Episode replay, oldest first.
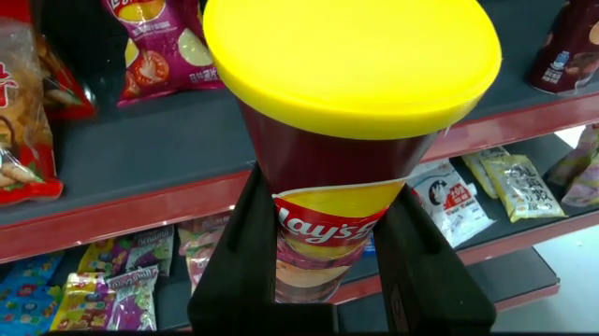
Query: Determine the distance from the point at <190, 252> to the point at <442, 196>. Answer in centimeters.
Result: 59.9
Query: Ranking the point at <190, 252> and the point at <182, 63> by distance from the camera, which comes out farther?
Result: point at <190, 252>
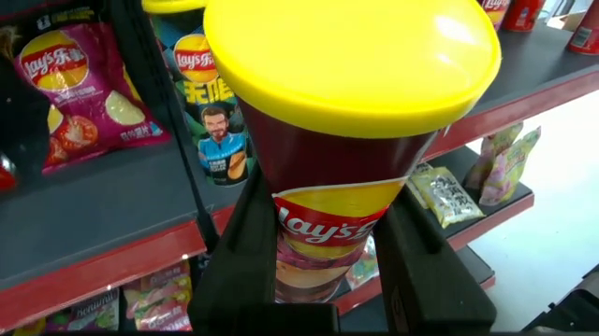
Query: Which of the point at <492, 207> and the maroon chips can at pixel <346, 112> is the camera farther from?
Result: point at <492, 207>
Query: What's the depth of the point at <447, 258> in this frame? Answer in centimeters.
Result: 7.5
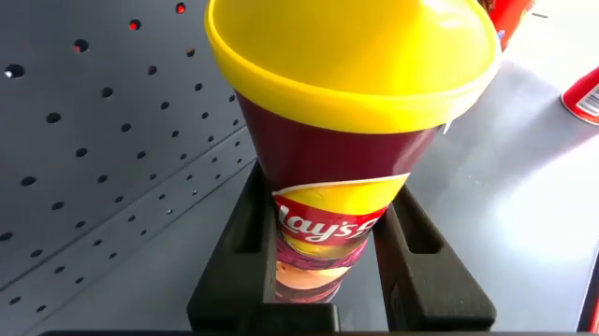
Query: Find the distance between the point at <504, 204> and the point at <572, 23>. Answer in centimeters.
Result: 45.5
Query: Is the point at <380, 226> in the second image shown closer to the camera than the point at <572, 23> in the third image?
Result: Yes.
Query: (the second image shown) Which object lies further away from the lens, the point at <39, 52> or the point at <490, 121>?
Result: point at <490, 121>
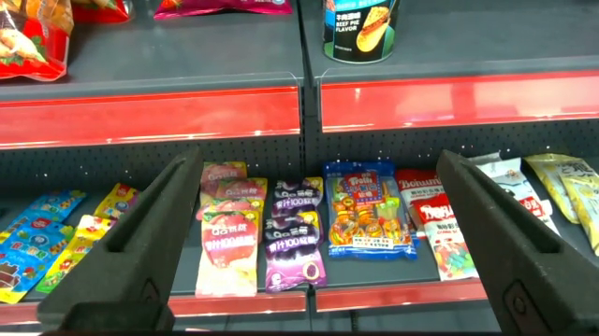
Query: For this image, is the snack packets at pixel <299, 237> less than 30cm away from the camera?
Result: No.
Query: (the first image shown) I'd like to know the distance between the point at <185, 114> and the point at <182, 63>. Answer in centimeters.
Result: 6.9
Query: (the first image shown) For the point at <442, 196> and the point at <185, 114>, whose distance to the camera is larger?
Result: point at <442, 196>
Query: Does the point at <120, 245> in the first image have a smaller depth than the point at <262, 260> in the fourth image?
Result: No.
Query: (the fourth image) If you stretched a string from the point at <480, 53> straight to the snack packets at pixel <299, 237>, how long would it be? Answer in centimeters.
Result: 43.1
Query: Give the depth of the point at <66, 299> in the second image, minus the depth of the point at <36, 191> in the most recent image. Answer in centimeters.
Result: -46.1
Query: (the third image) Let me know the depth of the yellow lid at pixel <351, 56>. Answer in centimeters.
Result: 5.2
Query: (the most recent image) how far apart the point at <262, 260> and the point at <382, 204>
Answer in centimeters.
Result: 26.3
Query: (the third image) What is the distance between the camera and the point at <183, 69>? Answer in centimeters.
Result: 17.5
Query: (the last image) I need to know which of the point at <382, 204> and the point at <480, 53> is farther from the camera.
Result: point at <382, 204>
